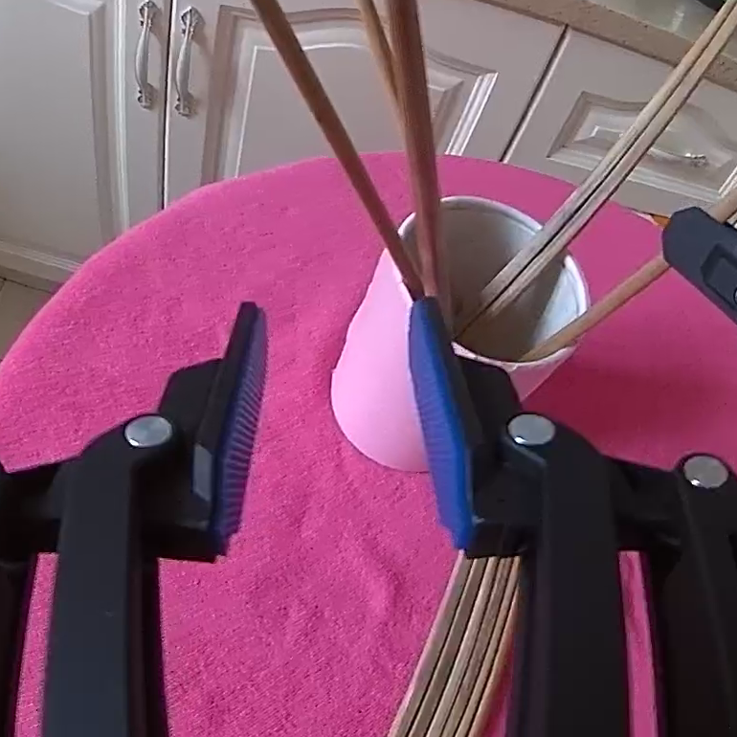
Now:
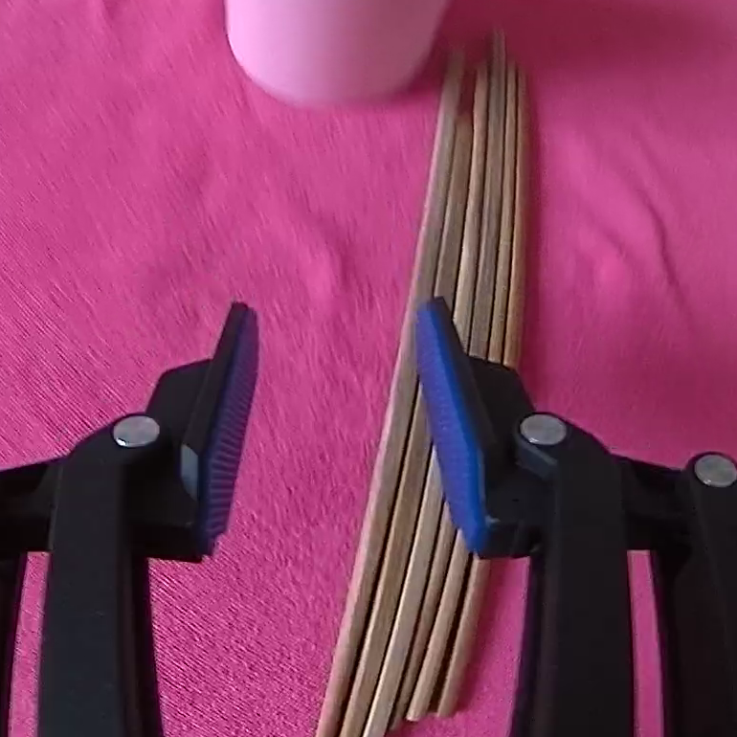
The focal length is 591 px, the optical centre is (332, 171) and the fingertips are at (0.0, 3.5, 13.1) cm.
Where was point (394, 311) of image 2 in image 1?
[424, 622]
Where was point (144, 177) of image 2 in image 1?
[258, 506]
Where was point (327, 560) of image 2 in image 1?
out of view
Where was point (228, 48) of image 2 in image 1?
[330, 407]
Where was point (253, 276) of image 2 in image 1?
[331, 591]
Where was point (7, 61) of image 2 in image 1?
[146, 373]
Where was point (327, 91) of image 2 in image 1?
[403, 464]
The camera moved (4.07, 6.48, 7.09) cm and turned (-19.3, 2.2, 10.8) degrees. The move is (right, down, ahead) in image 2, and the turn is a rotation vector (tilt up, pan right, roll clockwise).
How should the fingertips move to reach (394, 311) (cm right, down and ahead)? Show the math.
Same point in image 1: (424, 622)
Lens distortion: too large to triangulate
Estimated depth ≈ 17.6 cm
Right of the camera = (x − centre x) × depth ÷ focal length = (394 − 332) × 17.6 ÷ 591 = 1.8 cm
Down from the camera = (y − centre y) × depth ÷ focal length = (311 − 171) × 17.6 ÷ 591 = 4.2 cm
From the fingertips = (right, down, depth) − fingertips = (1.8, 4.2, 17.6) − (0.0, 3.5, 13.1) = (1.8, 0.7, 4.5) cm
Between the fingers? no
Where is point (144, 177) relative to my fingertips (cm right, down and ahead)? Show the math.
Same point in image 1: (258, 506)
Lens distortion: noticeable, but triangulation still works here
Without the rotation = (258, 506) rotated by (19.3, -2.2, -10.8) degrees = (284, 288)
Shift in x = 284 − 144 = 140 px
Pixels from centre = 284 − 332 = -48 px
Depth = (focal length × move right − pixels from centre × move ahead) ÷ shift = (591 × 4.07 − (-48) × 7.09) ÷ 140 = (2405.37 − (-340.32)) ÷ 140 = 2745.69 ÷ 140 = 19.6 cm
Right of the camera ≈ -6.5 cm
Down from the camera ≈ 0.2 cm
From the fingertips = (right, down, depth) − fingertips = (-6.5, 0.2, 19.6) − (0.0, 3.5, 13.1) = (-6.5, -3.3, 6.5) cm
Between the fingers? no
